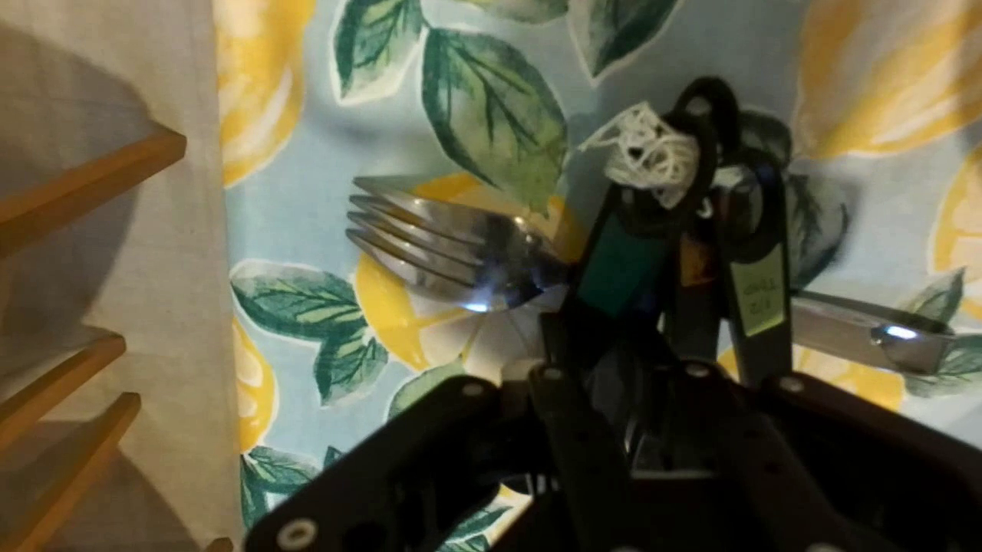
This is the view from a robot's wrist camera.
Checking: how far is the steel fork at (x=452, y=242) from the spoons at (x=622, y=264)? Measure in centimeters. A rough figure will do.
approximately 5 centimeters
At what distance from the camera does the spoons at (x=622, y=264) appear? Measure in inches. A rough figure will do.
approximately 6 inches
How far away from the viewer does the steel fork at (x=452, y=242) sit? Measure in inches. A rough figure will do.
approximately 6 inches
